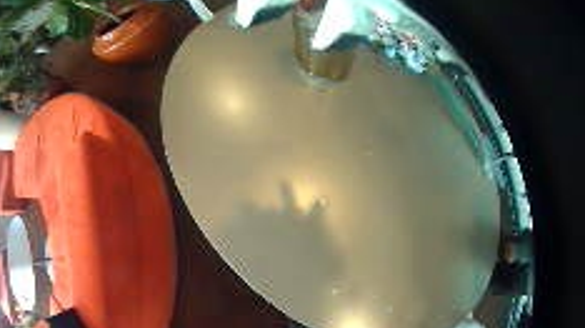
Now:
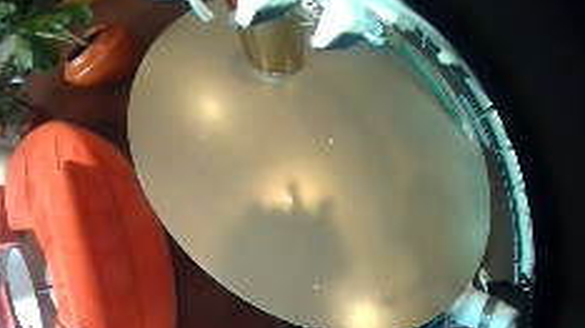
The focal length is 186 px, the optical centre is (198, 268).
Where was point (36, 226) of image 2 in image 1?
[43, 196]
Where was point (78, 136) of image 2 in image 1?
[97, 110]
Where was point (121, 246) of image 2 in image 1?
[128, 226]
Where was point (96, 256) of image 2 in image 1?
[101, 233]
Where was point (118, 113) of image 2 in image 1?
[145, 92]
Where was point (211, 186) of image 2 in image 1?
[239, 173]
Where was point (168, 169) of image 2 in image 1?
[196, 149]
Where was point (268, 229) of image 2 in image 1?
[293, 226]
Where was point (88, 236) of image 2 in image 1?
[96, 212]
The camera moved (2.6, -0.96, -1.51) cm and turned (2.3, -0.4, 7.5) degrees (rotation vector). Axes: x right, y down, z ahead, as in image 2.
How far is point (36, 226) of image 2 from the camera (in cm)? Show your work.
Same point in image 1: (43, 196)
Lens distortion: too large to triangulate
Depth ≈ 109.6 cm
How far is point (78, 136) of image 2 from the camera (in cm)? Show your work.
Same point in image 1: (97, 110)
Lens distortion: too large to triangulate
Depth ≈ 83.6 cm
